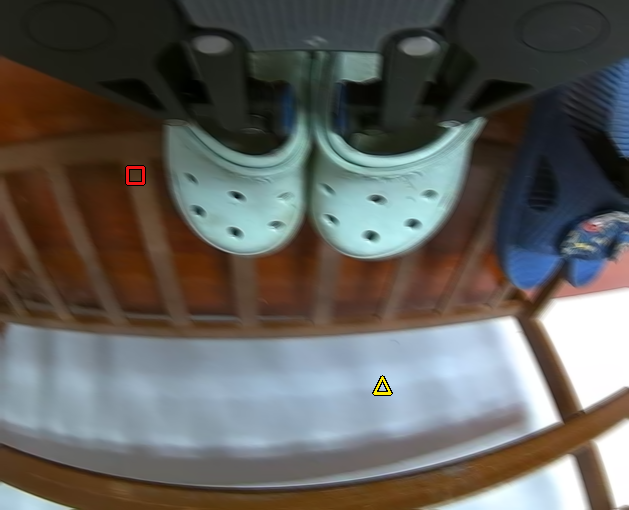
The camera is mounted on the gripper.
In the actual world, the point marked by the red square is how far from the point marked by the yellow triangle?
30.1 cm
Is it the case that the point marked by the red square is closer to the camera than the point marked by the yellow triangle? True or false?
true
